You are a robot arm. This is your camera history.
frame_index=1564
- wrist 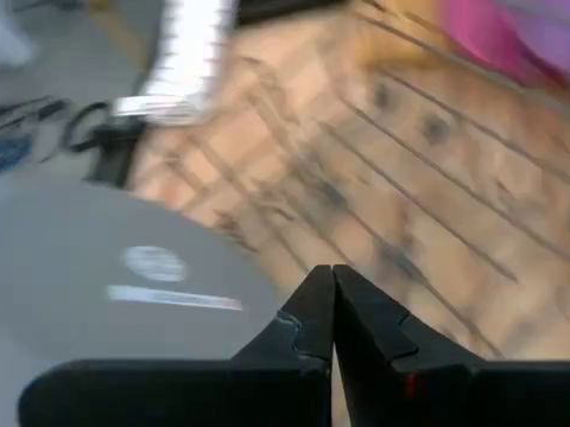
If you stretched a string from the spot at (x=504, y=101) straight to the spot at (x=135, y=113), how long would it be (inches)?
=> 19.0
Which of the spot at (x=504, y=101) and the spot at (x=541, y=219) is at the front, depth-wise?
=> spot at (x=541, y=219)
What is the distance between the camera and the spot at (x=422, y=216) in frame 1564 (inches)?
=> 14.4
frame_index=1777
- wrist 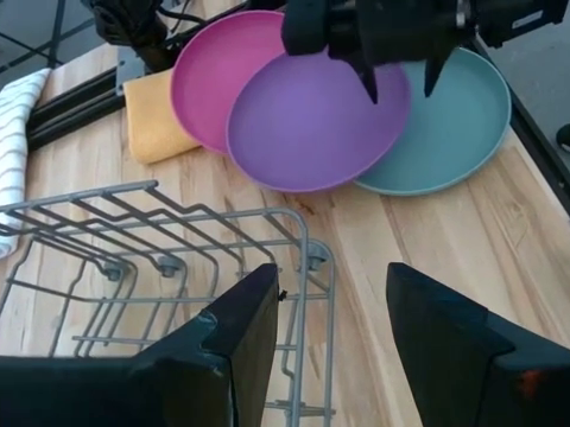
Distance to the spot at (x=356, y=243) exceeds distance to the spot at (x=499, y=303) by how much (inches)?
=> 2.7
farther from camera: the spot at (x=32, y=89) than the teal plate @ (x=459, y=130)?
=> Yes
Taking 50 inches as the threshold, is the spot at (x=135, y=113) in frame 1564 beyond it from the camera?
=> No
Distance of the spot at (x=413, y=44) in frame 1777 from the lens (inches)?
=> 9.8
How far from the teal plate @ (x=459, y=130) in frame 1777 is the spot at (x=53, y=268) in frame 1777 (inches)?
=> 20.3
